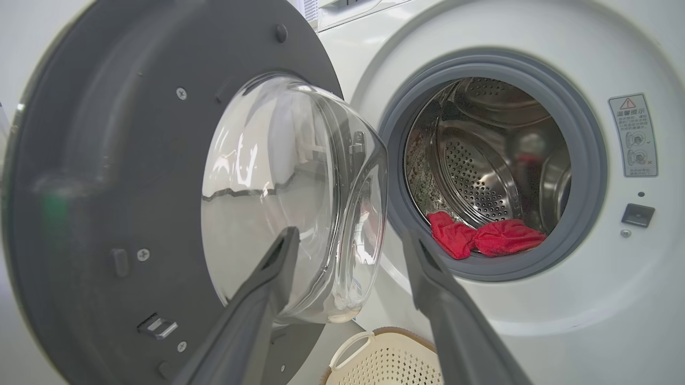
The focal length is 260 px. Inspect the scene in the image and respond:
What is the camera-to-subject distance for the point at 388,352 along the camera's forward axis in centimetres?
52.1

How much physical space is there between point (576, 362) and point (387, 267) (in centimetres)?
29.9

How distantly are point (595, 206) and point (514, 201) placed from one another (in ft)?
1.352

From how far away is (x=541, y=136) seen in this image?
0.558 meters

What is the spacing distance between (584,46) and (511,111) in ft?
1.205

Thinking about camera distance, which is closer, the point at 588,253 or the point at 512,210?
the point at 588,253

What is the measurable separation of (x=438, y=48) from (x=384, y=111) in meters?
0.125

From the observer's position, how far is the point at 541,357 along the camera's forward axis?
0.333 meters

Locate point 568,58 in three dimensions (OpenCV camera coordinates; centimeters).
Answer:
(22.8, -13.3, 25.1)

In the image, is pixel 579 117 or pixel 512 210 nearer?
pixel 579 117

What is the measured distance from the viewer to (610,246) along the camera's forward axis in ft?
0.871

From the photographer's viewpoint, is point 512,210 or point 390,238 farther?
point 512,210

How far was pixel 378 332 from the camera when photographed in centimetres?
50.9

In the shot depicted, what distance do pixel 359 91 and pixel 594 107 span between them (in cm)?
31.7

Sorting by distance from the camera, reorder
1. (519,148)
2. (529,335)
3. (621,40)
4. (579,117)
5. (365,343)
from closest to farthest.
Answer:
(621,40) < (579,117) < (529,335) < (365,343) < (519,148)

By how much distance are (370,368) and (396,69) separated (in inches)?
21.80

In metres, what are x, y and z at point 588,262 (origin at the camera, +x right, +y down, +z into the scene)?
(0.281, 0.081, 0.284)

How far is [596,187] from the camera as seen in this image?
0.861 ft

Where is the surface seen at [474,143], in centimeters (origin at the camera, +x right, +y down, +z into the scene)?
(34.5, -12.2, 67.0)

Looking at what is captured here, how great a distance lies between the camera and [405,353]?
510mm

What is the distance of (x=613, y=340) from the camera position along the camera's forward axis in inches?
10.53

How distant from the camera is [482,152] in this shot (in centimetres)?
66.7

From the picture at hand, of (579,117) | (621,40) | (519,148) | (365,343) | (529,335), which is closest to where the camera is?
(621,40)
